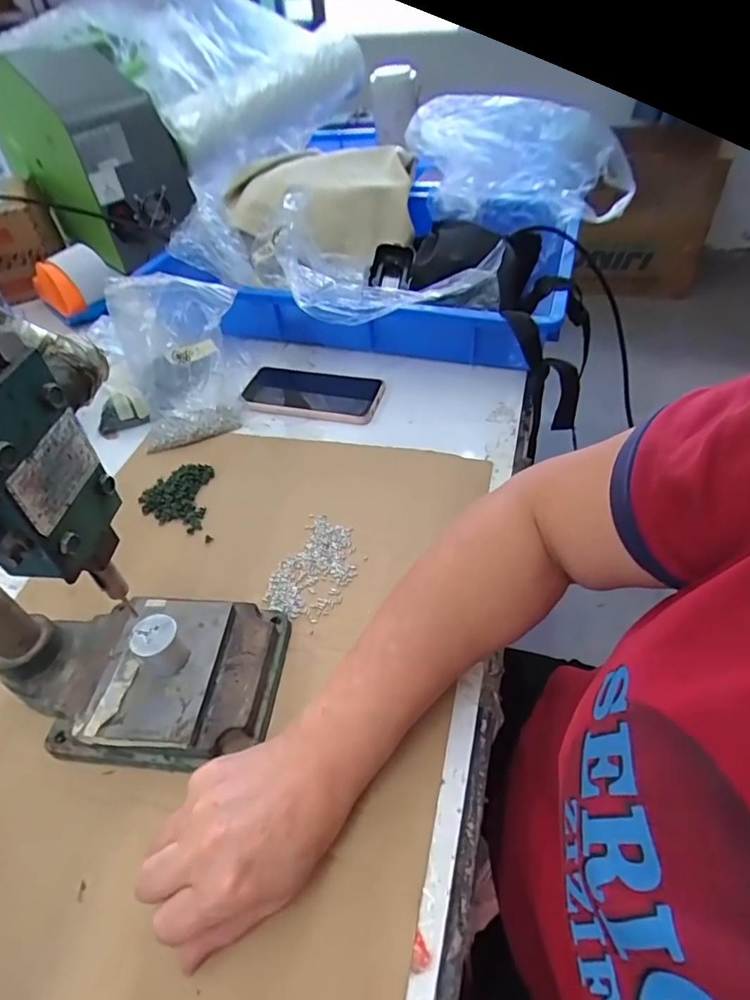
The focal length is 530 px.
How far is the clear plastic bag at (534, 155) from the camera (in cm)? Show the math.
Edge pixels: (418, 162), (628, 162)
Actual size ≈ 29.2 cm
Size in the image = 628 − 418 = 210 px
Depth = focal length × actual size / size in the image = 530 × 29.2 / 210 = 73.7 cm
